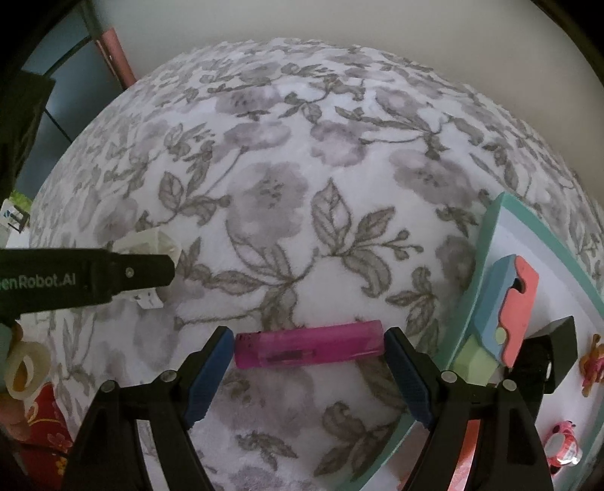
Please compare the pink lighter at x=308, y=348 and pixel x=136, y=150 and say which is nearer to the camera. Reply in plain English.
Comparing how far the pink lighter at x=308, y=348 and pixel x=136, y=150 are from the camera, the nearer is the pink lighter at x=308, y=348.
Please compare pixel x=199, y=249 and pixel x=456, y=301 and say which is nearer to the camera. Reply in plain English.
Comparing how far pixel x=199, y=249 and pixel x=456, y=301 are from the camera, the nearer is pixel x=456, y=301.
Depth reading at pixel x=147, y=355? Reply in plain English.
In camera coordinates, pixel x=147, y=355 has a depth of 5.0in.
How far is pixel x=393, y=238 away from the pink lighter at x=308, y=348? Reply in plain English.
Pixel x=393, y=238 and the pink lighter at x=308, y=348 sit about 3.4in from each other.
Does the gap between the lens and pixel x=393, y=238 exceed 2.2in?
Yes
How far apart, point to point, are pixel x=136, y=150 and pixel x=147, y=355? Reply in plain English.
As the crow flies, pixel x=136, y=150 to pixel x=147, y=355 is 9.7in.
